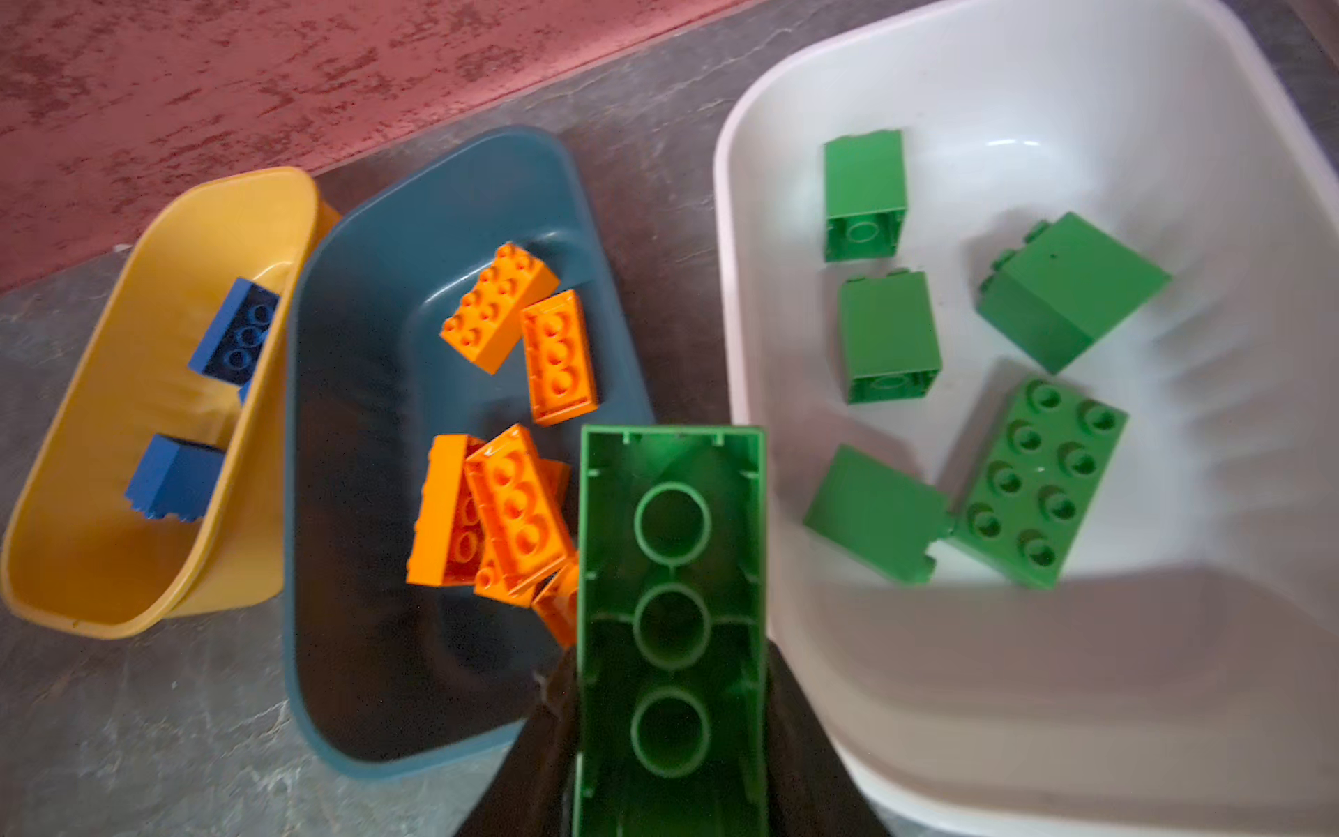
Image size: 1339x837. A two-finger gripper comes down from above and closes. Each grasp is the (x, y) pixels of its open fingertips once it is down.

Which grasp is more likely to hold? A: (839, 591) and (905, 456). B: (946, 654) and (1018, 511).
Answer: A

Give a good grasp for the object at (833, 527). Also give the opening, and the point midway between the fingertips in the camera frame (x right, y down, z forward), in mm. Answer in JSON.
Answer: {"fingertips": [[842, 590], [902, 458]], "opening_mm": 54, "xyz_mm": [82, 42, 184]}

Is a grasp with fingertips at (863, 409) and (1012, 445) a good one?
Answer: No

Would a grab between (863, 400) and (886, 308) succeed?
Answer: No

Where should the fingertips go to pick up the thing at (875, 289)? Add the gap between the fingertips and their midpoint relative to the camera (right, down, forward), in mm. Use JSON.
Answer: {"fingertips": [[810, 359], [951, 341]], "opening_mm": 55, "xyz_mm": [93, -22, 202]}

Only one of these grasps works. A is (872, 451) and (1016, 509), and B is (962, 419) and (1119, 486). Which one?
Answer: B

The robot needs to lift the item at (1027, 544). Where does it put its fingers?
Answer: [[946, 451], [1107, 517]]

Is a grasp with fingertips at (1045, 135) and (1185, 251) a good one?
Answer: No

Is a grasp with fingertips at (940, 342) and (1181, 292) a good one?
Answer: No

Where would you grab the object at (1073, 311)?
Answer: [[990, 239], [1118, 381]]

